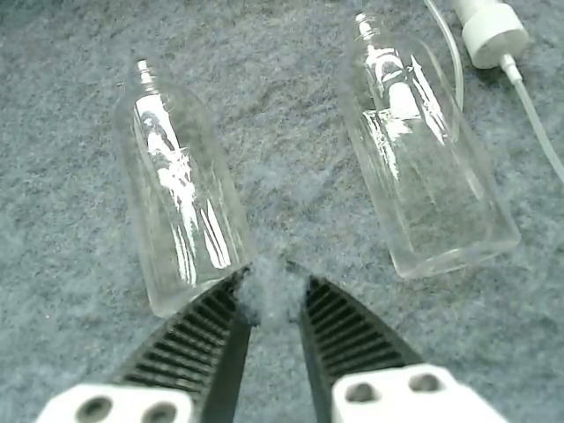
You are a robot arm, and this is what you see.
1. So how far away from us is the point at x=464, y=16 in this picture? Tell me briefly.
About 182 mm.
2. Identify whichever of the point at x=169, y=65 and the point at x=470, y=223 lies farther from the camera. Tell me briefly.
That's the point at x=169, y=65.
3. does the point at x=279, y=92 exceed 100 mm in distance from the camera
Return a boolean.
True
